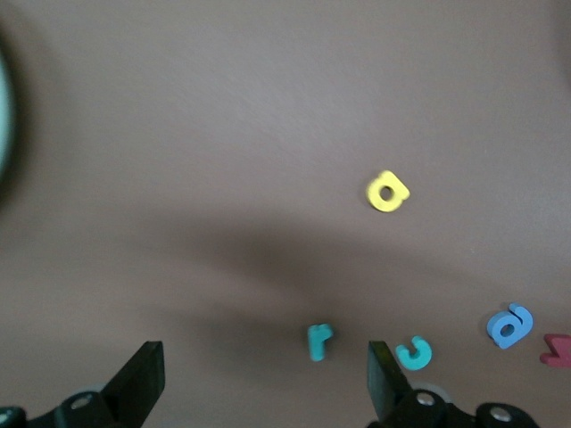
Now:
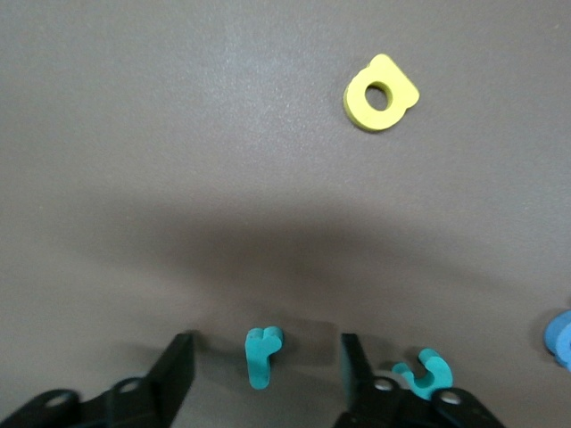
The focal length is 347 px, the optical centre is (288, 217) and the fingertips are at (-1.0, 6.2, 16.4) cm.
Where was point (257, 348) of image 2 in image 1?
[316, 336]
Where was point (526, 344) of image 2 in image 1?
[476, 332]
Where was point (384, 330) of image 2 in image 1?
[392, 325]
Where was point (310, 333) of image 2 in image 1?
[347, 327]
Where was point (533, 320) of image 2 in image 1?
[480, 318]
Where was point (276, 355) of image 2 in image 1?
[326, 340]
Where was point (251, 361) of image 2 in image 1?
[312, 344]
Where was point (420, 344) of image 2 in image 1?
[413, 333]
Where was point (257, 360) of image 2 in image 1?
[316, 344]
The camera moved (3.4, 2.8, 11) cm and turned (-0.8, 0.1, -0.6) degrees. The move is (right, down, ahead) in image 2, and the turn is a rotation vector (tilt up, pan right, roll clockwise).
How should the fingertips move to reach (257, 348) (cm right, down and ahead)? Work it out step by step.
Match in image 1: (316, 336)
Lens distortion: small
With the camera's turn undone = (316, 336) rotated by (0.8, -0.1, 0.6) degrees = (314, 331)
Parallax in x = 314 - 257 = 57 px
Pixels from centre = 314 - 288 = 26 px
Depth = (focal length * move right - pixels from centre * move ahead) / parallax = (347 * 3.4 - 26 * 11) / 57 = (1179.8 - 286) / 57 = 893.8 / 57 = 15.7 cm
Right of the camera = (x - centre x) * depth / focal length = (257 - 288) * 15.7 / 347 = -1.4 cm
Down from the camera = (y - centre y) * depth / focal length = (348 - 217) * 15.7 / 347 = 5.9 cm
From the fingertips = (right, down, depth) - fingertips = (-1.4, 5.9, 15.7) - (-1.0, 6.2, 16.4) = (-0.4, -0.3, -0.7) cm
Would the fingertips close on that exact spot? yes
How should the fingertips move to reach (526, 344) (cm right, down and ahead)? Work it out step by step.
Match in image 1: (476, 332)
Lens distortion: small
With the camera's turn undone = (476, 332) rotated by (0.8, -0.1, 0.6) degrees = (473, 328)
Parallax in x = 473 - 526 = -53 px
Pixels from centre = 473 - 288 = 185 px
Depth = (focal length * move right - pixels from centre * move ahead) / parallax = (347 * 3.4 - 185 * 11) / (-53) = (1179.8 - 2035) / (-53) = -855.2 / (-53) = 16.1 cm
Right of the camera ≈ 11.2 cm
Down from the camera ≈ 6.0 cm
From the fingertips = (right, down, depth) - fingertips = (11.2, 6.0, 16.1) - (-1.0, 6.2, 16.4) = (12.2, -0.2, -0.3) cm
Would the fingertips close on that exact spot? no
